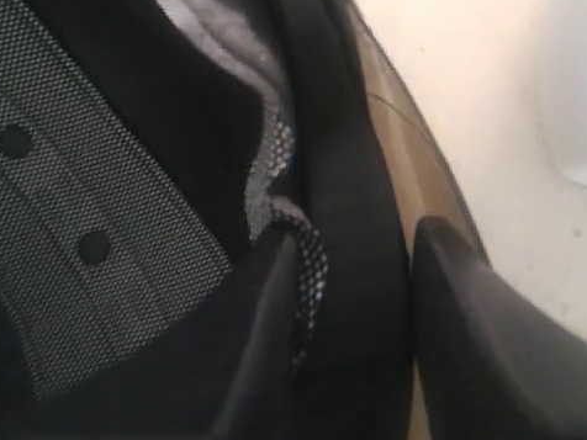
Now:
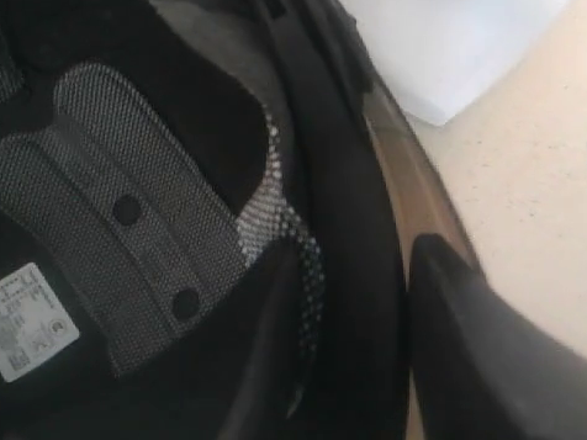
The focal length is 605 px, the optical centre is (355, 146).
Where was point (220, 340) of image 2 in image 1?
on the gripper
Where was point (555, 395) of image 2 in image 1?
on the gripper
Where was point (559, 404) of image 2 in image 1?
on the gripper
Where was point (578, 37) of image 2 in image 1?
out of view
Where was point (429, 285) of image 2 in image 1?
on the gripper
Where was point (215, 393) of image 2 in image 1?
on the gripper
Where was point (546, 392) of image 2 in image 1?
on the gripper
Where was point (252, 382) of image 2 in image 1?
on the gripper
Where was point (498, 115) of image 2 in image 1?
out of view
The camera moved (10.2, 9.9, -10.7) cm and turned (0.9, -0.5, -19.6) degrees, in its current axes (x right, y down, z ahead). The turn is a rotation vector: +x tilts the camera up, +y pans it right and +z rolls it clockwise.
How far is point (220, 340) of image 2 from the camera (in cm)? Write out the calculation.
Same point in image 1: it moves with the camera, so can't triangulate
Depth by eye ≈ 7.6 cm
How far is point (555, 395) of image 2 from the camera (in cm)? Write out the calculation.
Same point in image 1: it moves with the camera, so can't triangulate
Depth by eye ≈ 6.4 cm
